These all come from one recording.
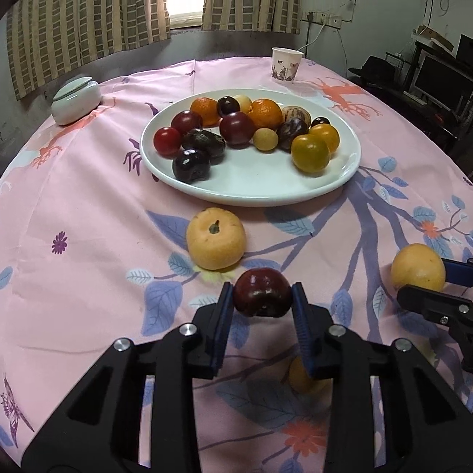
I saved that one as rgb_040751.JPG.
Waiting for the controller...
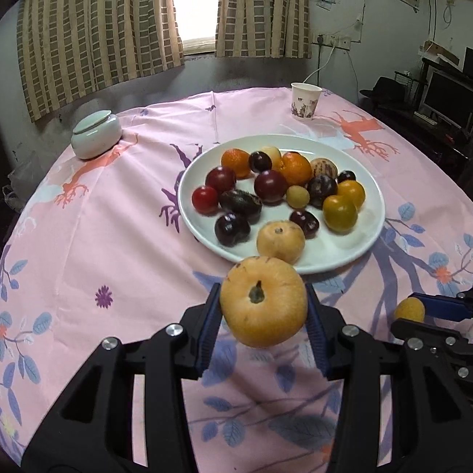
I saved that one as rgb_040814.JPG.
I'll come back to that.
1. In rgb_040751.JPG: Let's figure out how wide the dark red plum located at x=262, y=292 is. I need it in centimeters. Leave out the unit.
3.1
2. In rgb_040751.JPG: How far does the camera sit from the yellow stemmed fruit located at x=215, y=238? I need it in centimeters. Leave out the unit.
14.9
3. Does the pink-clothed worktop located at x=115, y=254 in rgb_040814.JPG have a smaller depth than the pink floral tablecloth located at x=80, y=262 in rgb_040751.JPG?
No.
